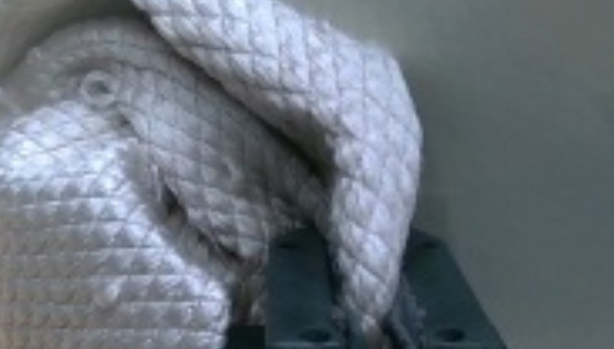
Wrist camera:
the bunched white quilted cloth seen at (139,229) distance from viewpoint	9.6 centimeters
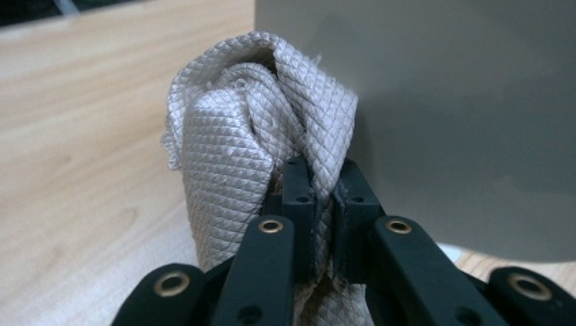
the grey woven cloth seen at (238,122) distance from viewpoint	10.2 centimeters
